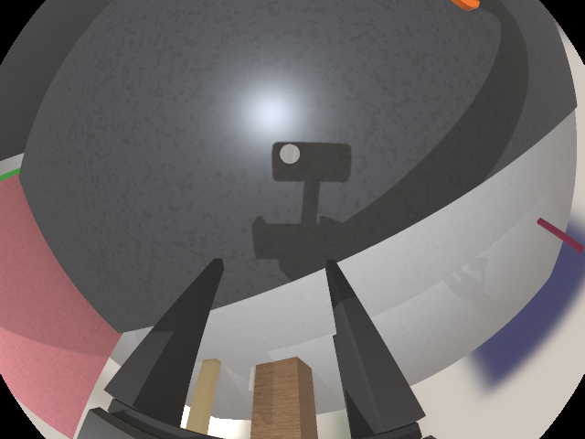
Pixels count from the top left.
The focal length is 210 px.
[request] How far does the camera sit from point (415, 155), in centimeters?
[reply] In camera coordinates, point (415, 155) has a depth of 22.7 centimeters.
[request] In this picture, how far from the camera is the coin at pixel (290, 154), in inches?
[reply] From the viewpoint of this photo, the coin at pixel (290, 154) is 8.8 inches away.
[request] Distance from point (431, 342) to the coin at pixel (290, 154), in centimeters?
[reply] The distance of the coin at pixel (290, 154) from point (431, 342) is about 278.3 centimeters.
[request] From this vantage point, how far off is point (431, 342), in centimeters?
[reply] The depth of point (431, 342) is 177.8 centimeters.
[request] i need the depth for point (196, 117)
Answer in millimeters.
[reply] The depth of point (196, 117) is 203 millimeters.
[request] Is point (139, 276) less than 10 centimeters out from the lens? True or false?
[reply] False.
